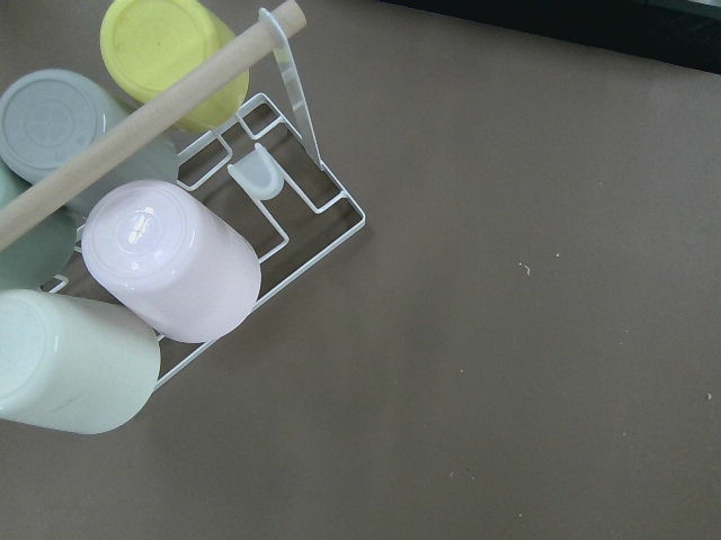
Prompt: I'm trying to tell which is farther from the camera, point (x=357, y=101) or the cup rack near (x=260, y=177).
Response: point (x=357, y=101)

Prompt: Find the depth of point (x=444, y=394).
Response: 15.1 in

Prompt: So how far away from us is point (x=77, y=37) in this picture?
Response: 16.9 in

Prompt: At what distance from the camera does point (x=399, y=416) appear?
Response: 15.0 in

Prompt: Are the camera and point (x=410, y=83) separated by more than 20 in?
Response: no

